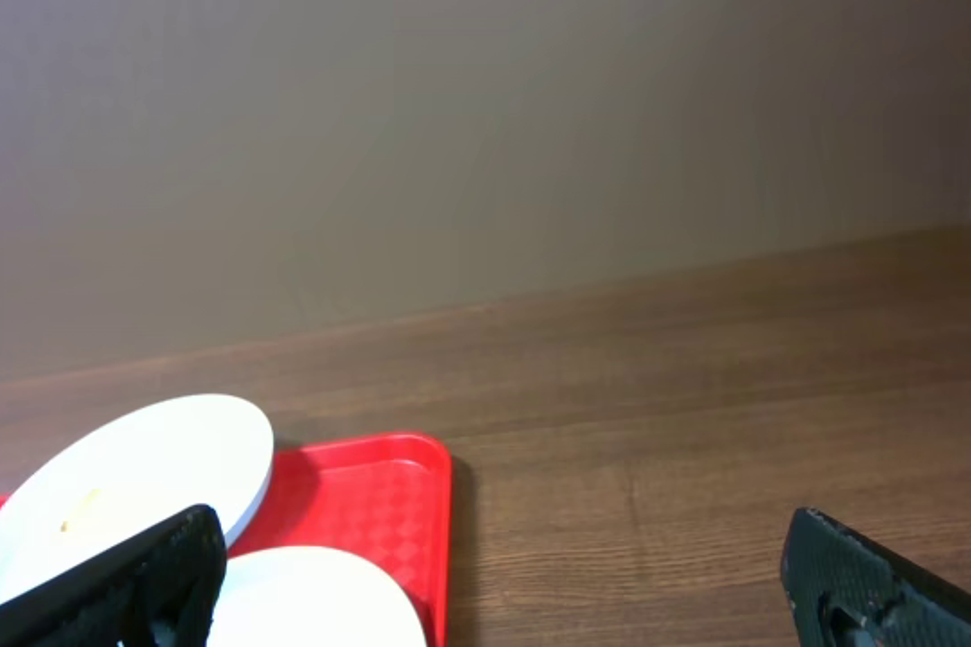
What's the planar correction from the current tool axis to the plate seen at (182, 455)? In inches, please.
9.3in to the left, then 7.7in down.
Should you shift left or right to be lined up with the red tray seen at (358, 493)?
Left.
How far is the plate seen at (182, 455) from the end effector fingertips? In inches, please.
16.1in.
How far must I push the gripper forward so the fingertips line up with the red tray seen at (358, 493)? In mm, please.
230mm.
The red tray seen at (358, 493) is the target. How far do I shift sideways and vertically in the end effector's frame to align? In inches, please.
3.8in to the left, then 7.6in down.
